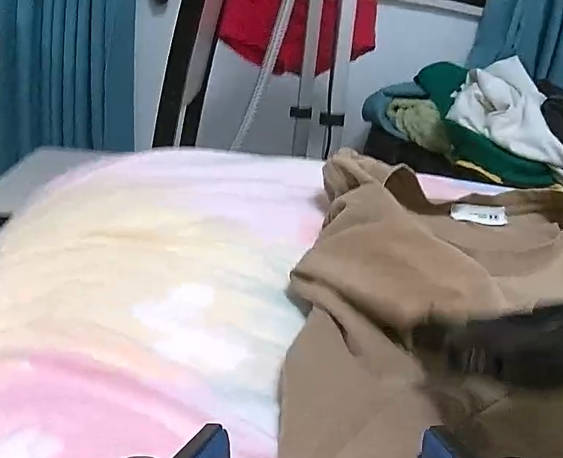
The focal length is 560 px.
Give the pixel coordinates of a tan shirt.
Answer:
(397, 260)

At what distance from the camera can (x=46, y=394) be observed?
0.253m

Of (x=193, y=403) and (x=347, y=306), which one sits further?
(x=347, y=306)

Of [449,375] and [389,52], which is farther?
[389,52]

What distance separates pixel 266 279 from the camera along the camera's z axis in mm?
370

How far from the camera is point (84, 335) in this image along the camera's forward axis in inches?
11.80

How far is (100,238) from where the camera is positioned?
396mm

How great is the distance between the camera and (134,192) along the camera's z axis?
461 mm

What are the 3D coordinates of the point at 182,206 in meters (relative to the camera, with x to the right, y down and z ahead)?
(-0.079, -0.019, 0.445)

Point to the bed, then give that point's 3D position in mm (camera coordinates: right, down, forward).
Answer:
[37, 305], at (-153, 43, 323)

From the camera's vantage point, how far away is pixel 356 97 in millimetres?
1621

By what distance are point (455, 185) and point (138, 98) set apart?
4.335 feet

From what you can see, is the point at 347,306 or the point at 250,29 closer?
the point at 347,306

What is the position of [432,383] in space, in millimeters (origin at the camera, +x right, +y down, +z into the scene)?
(78, 80, 276)

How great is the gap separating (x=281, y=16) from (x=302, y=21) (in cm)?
14.6

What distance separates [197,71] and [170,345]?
84.1cm

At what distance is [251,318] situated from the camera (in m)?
0.332

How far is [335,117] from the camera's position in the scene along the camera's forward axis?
44.41 inches

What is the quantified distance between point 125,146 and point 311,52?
2.300ft
